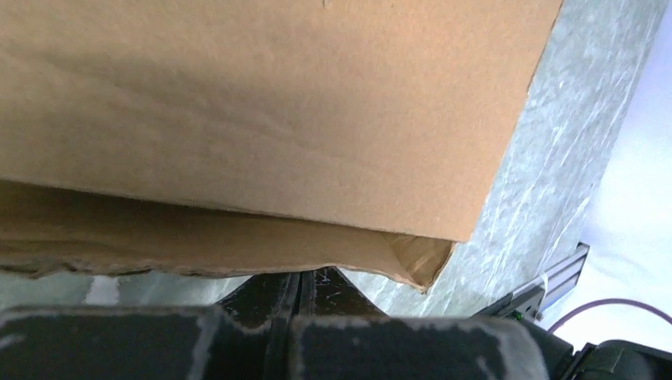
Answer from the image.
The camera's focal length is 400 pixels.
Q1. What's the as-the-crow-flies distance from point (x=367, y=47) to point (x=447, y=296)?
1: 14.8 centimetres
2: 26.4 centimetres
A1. 2: 26.4 centimetres

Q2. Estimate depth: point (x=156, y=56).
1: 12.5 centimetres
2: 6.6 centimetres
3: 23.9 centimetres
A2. 2: 6.6 centimetres

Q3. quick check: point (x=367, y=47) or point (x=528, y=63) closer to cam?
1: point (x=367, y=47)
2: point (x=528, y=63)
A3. 1: point (x=367, y=47)

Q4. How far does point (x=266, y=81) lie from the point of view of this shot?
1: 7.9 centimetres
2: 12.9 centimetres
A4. 1: 7.9 centimetres

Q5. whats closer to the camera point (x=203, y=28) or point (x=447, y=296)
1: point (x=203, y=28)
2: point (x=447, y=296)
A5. 1: point (x=203, y=28)

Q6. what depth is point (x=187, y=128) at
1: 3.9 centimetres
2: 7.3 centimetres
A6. 2: 7.3 centimetres

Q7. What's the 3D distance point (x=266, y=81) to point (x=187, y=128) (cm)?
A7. 1.8 centimetres.

